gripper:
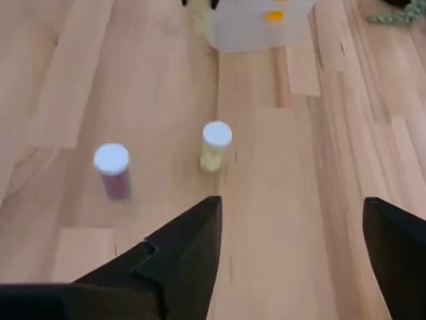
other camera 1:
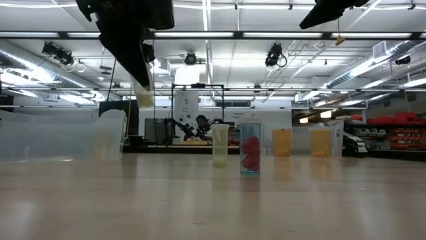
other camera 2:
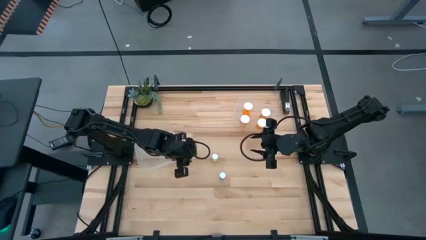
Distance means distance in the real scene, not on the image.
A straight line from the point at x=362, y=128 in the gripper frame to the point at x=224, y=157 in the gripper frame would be 18.7 centimeters long.
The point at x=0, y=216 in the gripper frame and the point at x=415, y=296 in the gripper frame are 33.7 centimeters apart.
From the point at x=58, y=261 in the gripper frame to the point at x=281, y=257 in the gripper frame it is 19.3 centimeters.
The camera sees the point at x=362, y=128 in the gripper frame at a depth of 42.4 centimeters.
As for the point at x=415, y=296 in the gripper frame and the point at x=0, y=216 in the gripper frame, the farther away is the point at x=0, y=216 in the gripper frame.
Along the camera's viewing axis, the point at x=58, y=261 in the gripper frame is 31.3 centimeters out.
